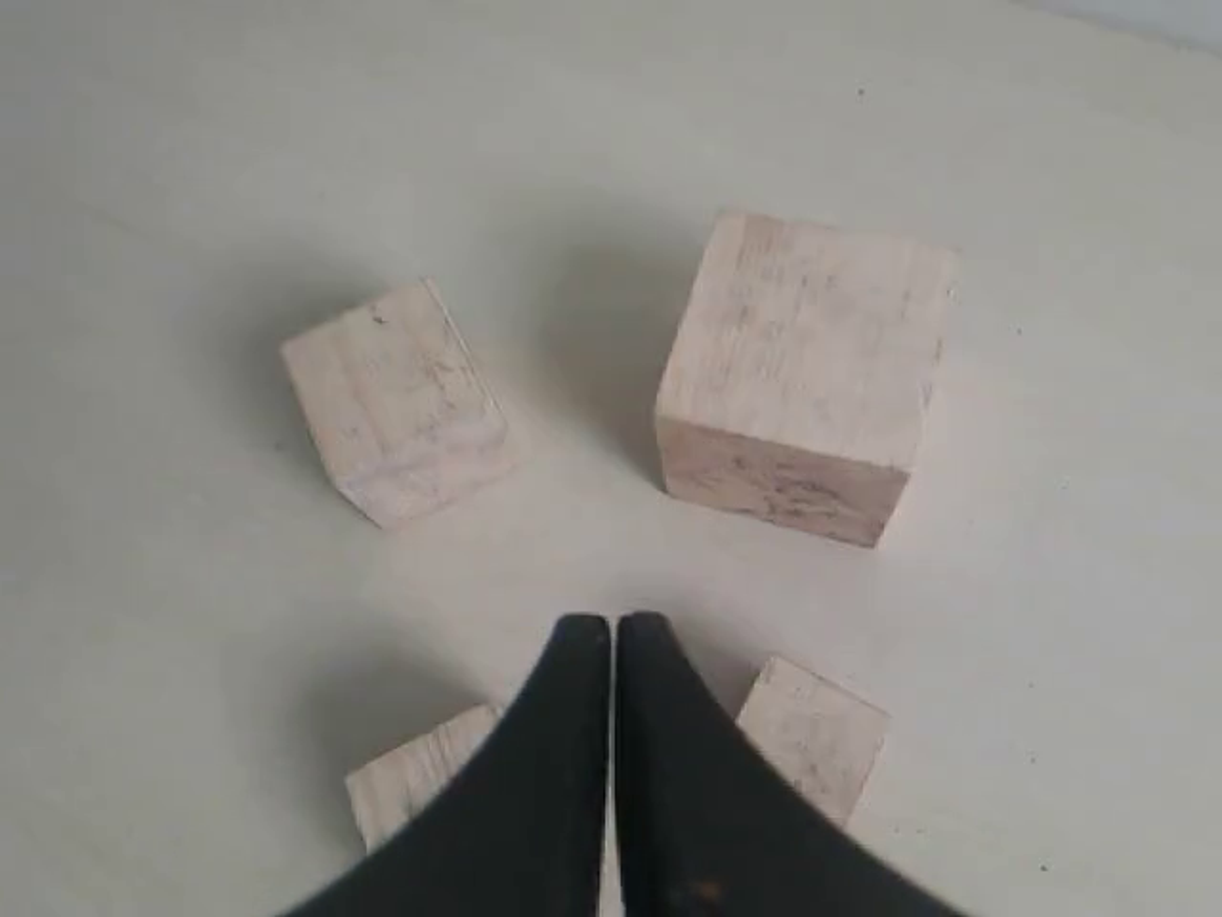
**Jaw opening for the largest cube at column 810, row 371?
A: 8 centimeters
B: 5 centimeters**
A

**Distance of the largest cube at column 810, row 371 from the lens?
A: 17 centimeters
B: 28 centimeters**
B

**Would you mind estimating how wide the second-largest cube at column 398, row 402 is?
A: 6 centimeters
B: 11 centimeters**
A

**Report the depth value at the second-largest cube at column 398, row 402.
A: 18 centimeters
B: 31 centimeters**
B

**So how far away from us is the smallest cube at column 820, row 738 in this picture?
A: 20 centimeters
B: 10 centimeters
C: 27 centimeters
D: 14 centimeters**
C

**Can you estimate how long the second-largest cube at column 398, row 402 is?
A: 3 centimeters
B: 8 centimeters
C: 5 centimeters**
B

